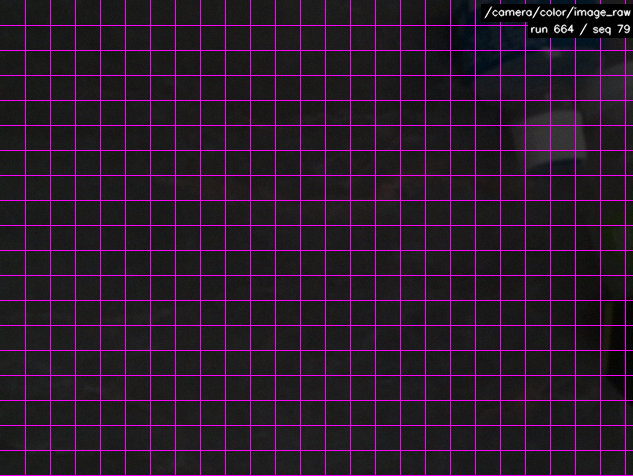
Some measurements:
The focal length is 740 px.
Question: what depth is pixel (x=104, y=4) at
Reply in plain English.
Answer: I'd estimate 0.285 meters.

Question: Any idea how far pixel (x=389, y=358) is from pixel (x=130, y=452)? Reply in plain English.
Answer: Roughly 0.106 meters.

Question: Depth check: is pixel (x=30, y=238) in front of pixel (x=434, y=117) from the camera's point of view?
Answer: Yes

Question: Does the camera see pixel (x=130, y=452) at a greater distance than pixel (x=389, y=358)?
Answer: No

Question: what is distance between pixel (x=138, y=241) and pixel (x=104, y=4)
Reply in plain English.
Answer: Straight line: 0.089 meters.

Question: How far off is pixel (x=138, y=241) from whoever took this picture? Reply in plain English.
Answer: That's 0.270 meters.

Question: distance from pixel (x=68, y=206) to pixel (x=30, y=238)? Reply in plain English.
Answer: That's roughly 0.016 meters.

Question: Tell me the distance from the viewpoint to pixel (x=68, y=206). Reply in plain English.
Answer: 0.263 meters.

